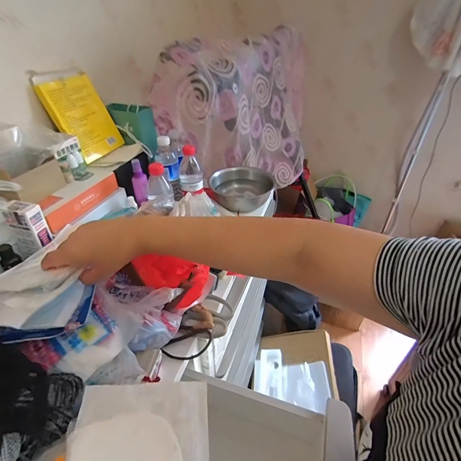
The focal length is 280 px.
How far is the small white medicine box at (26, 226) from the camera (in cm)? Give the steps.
Opposite edges: (12, 200), (36, 252)
Physical span ≈ 10.0 cm
Span in the image = √((36 − 12)² + (252 − 200)²) = 57 px
Distance = focal length × physical span / span in the image = 280 × 10.0 / 57 = 49.1 cm
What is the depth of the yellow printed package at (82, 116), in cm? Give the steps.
Opposite edges: (34, 71), (89, 164)
Physical span ≈ 26.0 cm
Span in the image = √((89 − 34)² + (164 − 71)²) = 108 px
Distance = focal length × physical span / span in the image = 280 × 26.0 / 108 = 67.4 cm
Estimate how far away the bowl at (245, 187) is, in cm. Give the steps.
Opposite edges: (208, 186), (275, 186)
Physical span ≈ 21.4 cm
Span in the image = 275 − 208 = 67 px
Distance = focal length × physical span / span in the image = 280 × 21.4 / 67 = 89.4 cm
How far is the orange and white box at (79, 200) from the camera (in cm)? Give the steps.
Opposite edges: (46, 219), (115, 174)
Physical span ≈ 17.5 cm
Span in the image = √((115 − 46)² + (219 − 174)²) = 82 px
Distance = focal length × physical span / span in the image = 280 × 17.5 / 82 = 59.8 cm
